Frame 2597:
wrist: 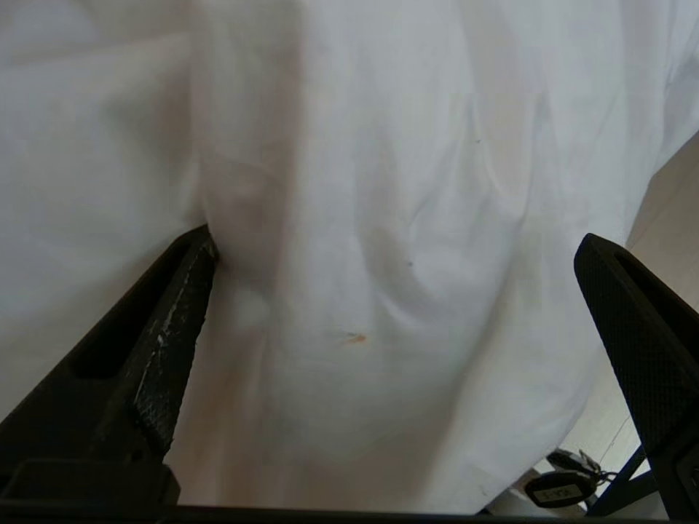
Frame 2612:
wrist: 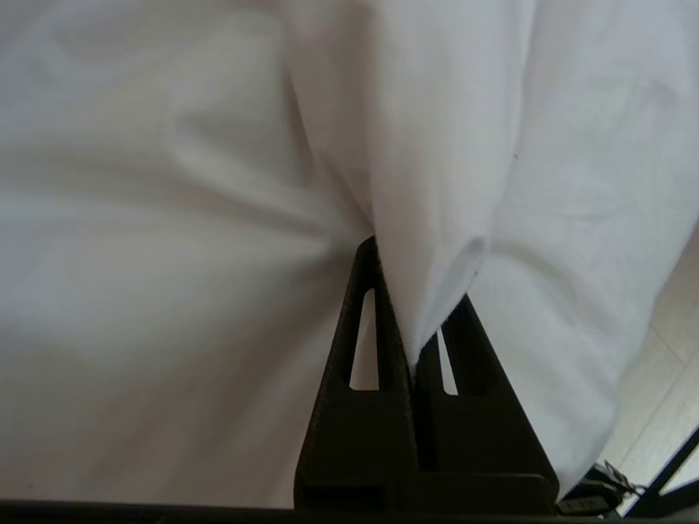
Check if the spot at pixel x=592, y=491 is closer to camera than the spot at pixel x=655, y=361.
Yep
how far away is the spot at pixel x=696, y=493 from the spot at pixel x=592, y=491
3 inches
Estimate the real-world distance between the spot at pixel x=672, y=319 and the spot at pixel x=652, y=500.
33 inches
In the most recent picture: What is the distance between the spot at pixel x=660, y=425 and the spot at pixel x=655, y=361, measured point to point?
5 inches
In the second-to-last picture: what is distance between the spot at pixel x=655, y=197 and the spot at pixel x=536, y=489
40 inches
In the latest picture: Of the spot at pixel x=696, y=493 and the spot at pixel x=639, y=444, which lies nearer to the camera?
The spot at pixel x=696, y=493
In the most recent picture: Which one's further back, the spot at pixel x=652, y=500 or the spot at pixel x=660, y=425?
The spot at pixel x=660, y=425
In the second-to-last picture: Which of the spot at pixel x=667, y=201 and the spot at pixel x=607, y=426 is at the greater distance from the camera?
The spot at pixel x=667, y=201
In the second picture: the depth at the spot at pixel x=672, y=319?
40 inches
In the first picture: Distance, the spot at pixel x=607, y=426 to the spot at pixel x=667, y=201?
24 inches
